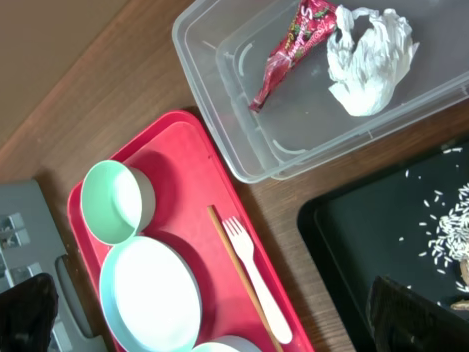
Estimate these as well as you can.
**From the camera's view, if a tape measure were pulled out from the red wrapper to reach the gripper, which way would it extend, right or left?
[1] left
[2] right**
1

**For a narrow frame that holds only half the photo, right or left, which half should go in so the part of the large round white plate near (x=149, y=291) is included?
[1] left
[2] right**
1

